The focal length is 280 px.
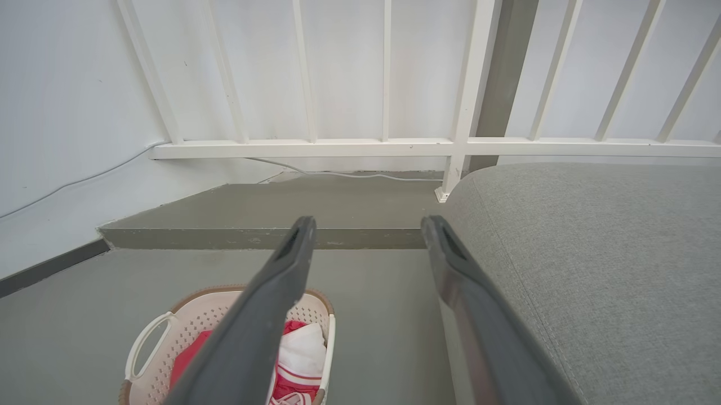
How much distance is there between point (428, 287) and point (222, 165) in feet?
2.51

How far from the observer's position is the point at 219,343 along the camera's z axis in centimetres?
6.1

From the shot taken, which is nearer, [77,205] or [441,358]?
[441,358]

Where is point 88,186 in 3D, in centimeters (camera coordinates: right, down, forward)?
(-72.2, -3.7, 70.6)

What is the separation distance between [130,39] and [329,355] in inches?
33.06

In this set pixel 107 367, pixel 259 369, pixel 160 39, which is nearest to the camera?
pixel 259 369

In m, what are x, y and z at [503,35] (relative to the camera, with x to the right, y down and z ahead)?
(0.415, -0.481, 0.793)

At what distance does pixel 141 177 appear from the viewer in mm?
786

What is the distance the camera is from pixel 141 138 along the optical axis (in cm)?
74.6

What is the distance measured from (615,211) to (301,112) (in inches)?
34.76

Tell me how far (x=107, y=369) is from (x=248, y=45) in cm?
89.7

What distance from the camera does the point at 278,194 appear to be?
2.935ft

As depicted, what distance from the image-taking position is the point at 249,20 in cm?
81.2

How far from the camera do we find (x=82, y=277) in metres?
0.71

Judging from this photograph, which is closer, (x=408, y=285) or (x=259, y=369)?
(x=259, y=369)

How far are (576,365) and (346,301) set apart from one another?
484 mm

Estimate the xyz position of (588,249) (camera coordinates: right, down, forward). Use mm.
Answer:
(238, 51, 284)

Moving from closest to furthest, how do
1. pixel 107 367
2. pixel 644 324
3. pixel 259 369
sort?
1. pixel 259 369
2. pixel 644 324
3. pixel 107 367

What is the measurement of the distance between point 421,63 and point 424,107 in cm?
14.2

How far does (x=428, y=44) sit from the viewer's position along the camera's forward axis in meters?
0.84

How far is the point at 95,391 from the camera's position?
482mm

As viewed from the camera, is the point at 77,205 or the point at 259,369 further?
the point at 77,205

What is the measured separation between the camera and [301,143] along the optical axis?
2.498 feet
